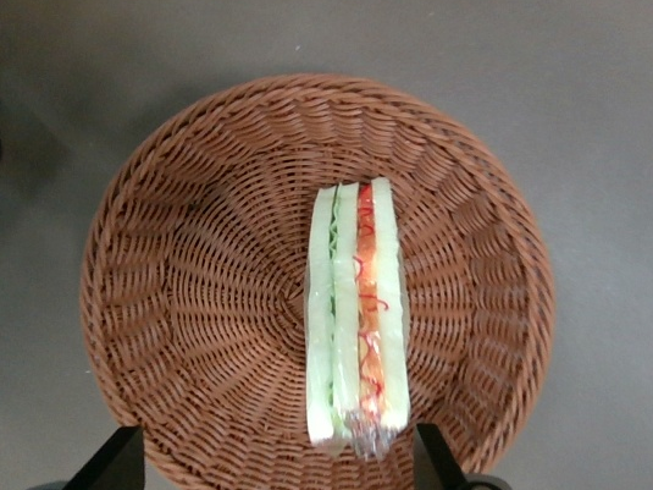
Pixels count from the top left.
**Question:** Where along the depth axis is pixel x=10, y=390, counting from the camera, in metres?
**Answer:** 0.384 metres

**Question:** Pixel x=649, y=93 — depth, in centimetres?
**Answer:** 30.3 centimetres

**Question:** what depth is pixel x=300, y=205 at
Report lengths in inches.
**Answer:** 12.7 inches

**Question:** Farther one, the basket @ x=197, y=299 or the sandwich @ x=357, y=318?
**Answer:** the basket

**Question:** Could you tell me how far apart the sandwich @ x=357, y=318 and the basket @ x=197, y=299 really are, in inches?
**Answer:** 5.8 inches

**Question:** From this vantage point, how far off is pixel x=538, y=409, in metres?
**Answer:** 0.340 metres

